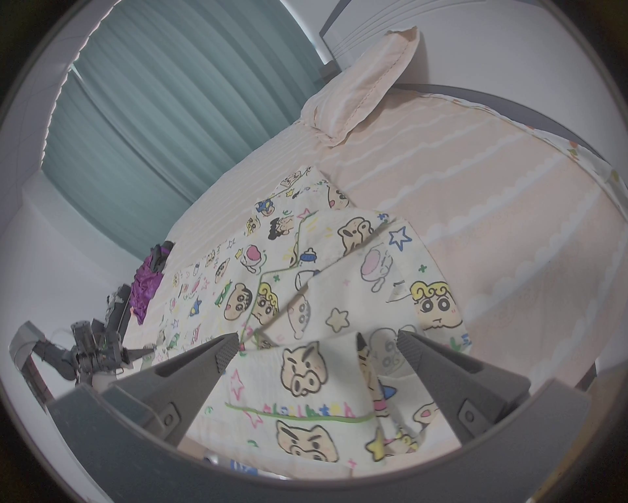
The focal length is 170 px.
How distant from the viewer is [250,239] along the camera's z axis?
300 millimetres

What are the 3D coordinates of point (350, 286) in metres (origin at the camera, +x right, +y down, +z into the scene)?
(0.036, 0.034, 0.162)

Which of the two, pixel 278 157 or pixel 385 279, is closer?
pixel 385 279

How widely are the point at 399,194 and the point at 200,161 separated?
1.744m

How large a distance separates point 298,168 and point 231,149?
131.3 cm

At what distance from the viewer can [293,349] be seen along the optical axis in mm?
128

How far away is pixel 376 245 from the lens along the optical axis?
171mm

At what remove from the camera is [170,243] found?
0.791 meters

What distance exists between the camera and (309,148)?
0.443 m

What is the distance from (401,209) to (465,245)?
0.083m

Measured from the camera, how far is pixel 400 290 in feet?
0.442

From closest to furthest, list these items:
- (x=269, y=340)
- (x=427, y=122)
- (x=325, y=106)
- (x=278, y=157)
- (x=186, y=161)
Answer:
1. (x=269, y=340)
2. (x=427, y=122)
3. (x=325, y=106)
4. (x=278, y=157)
5. (x=186, y=161)

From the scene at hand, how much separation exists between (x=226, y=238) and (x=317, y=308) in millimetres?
329

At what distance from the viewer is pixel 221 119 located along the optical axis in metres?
1.071

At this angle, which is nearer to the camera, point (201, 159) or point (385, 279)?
point (385, 279)

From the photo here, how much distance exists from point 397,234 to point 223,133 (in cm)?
164.3

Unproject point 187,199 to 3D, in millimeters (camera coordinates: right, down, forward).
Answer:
(-1319, -541, 1473)

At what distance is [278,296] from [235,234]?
0.233m

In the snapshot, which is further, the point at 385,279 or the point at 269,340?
the point at 269,340

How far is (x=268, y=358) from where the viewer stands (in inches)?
5.24

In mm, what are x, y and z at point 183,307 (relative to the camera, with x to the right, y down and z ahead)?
(-306, 131, 327)

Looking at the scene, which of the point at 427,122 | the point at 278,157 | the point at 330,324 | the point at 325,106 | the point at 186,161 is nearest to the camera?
the point at 330,324

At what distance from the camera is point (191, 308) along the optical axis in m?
0.300
